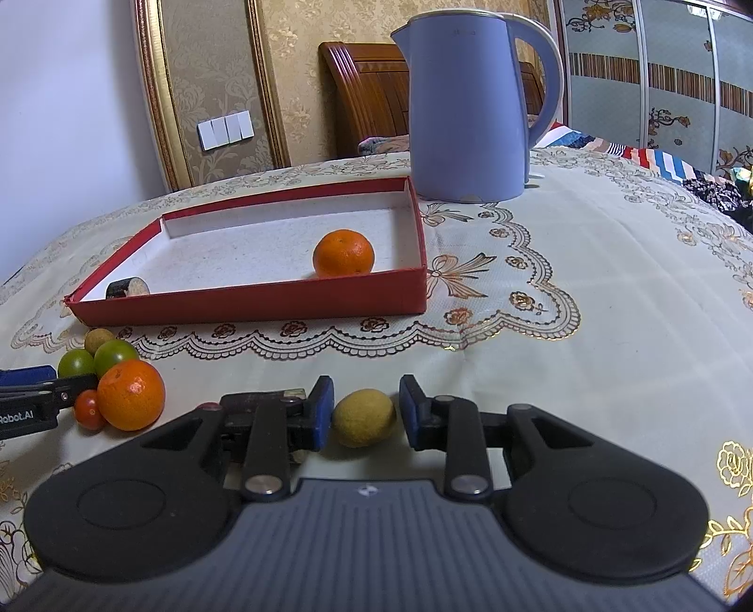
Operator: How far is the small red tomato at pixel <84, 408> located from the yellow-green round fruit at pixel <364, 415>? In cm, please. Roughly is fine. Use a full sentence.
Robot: The distance separating the small red tomato at pixel <84, 408> and the yellow-green round fruit at pixel <364, 415> is roughly 17 cm.
